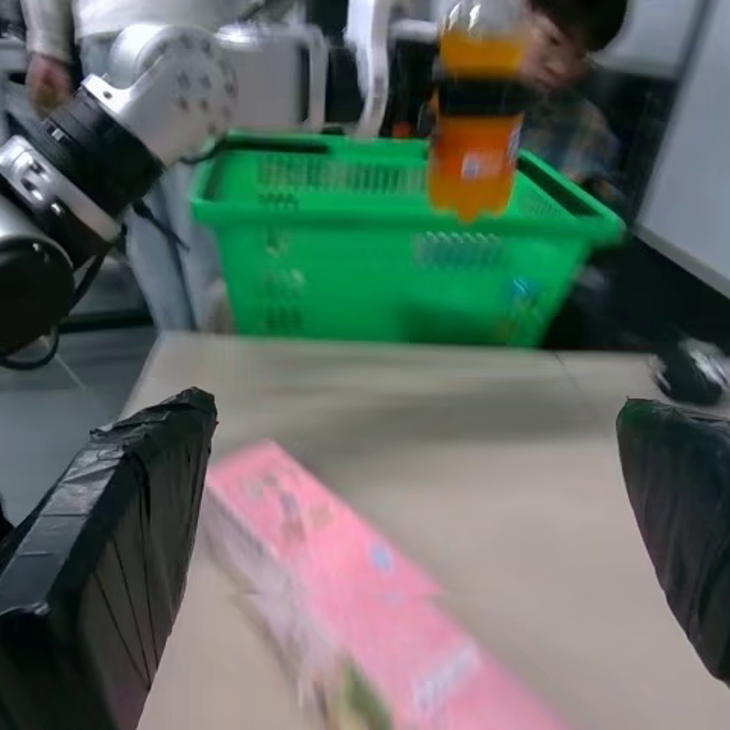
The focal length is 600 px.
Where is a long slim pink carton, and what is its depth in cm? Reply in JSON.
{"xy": [376, 657], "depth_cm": 24.7}
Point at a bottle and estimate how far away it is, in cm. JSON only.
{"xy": [479, 41], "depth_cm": 32.9}
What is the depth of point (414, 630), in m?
0.26
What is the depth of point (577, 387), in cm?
54.6
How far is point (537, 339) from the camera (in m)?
0.65
